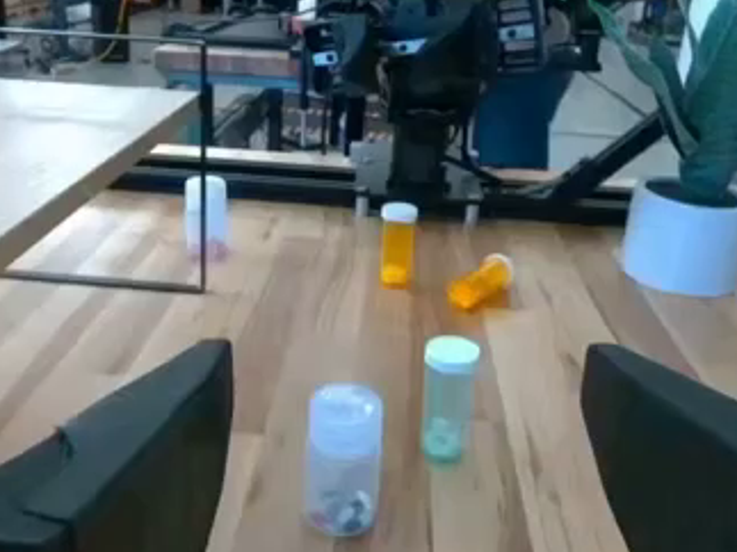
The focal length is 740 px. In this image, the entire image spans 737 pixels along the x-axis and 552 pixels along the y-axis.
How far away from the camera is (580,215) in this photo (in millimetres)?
747

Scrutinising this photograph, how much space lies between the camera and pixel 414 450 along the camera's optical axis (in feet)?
1.309

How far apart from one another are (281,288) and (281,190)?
0.678ft

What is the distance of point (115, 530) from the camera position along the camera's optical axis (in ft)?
0.211

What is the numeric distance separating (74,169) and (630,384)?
0.289 m

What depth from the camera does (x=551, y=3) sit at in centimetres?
56.0

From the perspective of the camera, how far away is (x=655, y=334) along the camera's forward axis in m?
0.540

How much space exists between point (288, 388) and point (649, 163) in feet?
1.745

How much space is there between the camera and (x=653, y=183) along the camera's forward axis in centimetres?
62.9

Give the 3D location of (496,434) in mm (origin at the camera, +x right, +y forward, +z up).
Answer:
(71, 417, -88)

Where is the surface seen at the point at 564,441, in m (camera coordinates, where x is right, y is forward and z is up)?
(0.109, 0.414, -0.091)

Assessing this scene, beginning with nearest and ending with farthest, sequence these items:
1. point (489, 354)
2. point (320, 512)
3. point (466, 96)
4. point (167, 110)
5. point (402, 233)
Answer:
point (320, 512)
point (167, 110)
point (489, 354)
point (402, 233)
point (466, 96)

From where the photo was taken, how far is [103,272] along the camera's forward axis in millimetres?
573

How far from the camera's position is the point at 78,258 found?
592 mm

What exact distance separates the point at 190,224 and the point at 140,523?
558 millimetres

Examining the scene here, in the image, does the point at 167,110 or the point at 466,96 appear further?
the point at 466,96

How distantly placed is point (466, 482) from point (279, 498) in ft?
0.310

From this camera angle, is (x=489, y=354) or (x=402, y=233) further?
(x=402, y=233)

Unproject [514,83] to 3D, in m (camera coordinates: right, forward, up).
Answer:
(0.141, 0.709, 0.186)

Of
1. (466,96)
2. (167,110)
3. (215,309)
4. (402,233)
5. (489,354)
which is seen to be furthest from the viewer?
(466,96)

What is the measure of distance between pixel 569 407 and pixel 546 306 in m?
0.136

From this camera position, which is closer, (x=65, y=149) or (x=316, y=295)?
(x=65, y=149)

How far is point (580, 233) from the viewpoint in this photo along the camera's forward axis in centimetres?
72.8
